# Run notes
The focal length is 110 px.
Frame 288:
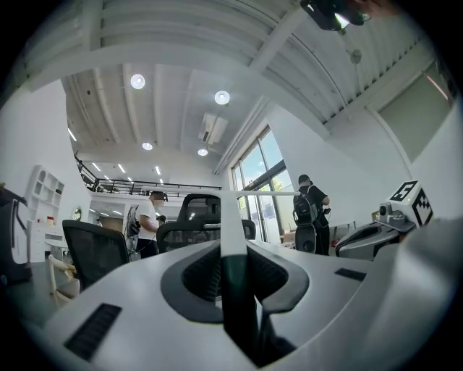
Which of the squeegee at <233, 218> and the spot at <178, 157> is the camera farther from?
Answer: the spot at <178, 157>
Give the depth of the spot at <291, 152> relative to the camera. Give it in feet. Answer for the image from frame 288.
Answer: 8.6 ft
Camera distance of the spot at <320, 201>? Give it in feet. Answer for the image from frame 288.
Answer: 3.8 ft
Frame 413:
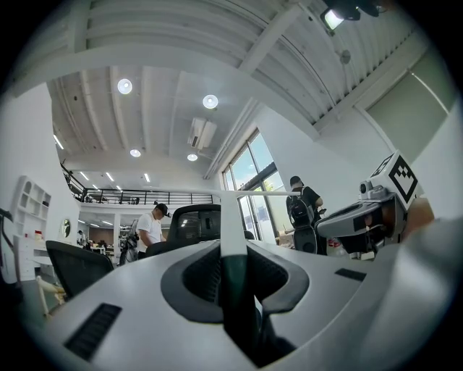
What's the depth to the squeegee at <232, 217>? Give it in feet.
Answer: 0.3 ft
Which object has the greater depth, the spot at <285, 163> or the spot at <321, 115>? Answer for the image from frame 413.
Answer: the spot at <285, 163>
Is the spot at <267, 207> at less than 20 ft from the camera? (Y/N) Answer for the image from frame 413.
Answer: Y
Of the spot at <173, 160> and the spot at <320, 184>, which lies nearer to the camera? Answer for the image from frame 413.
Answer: the spot at <320, 184>
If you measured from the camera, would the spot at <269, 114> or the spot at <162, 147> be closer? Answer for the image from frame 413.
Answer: the spot at <269, 114>
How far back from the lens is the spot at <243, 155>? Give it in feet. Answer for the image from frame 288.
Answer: 17.5 ft
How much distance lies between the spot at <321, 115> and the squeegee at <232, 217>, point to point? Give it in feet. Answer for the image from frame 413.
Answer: 9.4 ft
